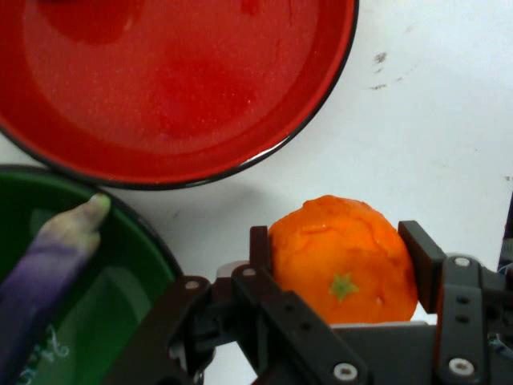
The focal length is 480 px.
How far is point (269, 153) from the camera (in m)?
0.283
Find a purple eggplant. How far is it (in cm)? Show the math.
Location: (45, 273)
Edges: (14, 265), (63, 296)
Apparent size = √((63 - 14)² + (296 - 265)²) = 58 px
Physical size ≈ 3.0 cm
Distance = focal length × physical size / apparent size = 480 × 3.0 / 58 = 24.8 cm
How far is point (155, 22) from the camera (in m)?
0.324
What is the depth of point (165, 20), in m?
0.324
